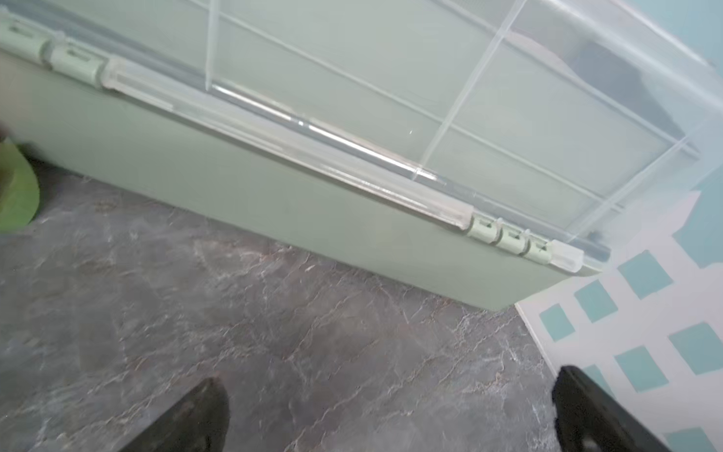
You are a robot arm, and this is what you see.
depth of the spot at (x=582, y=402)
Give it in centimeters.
Roughly 8.0 cm

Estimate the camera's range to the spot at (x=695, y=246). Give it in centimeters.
Roughly 23.2 cm

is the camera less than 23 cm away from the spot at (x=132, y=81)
Yes

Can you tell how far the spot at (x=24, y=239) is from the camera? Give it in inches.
Roughly 8.0 in

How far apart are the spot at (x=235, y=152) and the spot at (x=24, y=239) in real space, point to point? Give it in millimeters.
Roughly 136 mm

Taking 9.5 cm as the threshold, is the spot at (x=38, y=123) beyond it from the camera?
Yes

